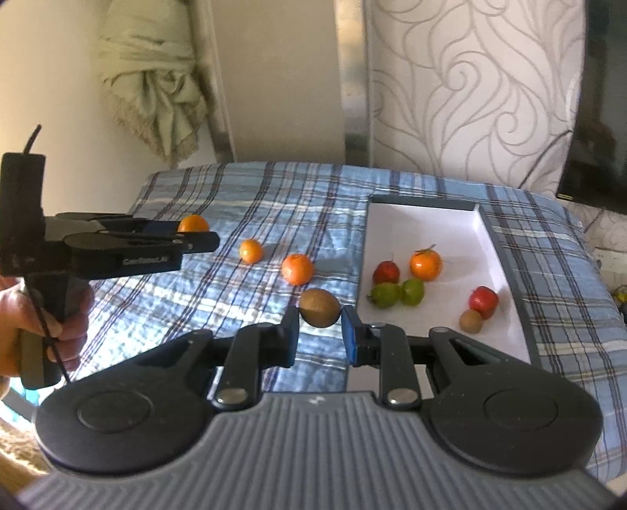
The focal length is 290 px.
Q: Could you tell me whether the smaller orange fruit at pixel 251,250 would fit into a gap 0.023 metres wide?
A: No.
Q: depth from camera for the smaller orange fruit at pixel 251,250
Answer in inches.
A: 15 inches.
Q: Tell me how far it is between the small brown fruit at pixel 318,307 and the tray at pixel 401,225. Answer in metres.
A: 0.30 metres.
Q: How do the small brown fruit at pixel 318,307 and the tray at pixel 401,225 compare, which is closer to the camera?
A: The small brown fruit.
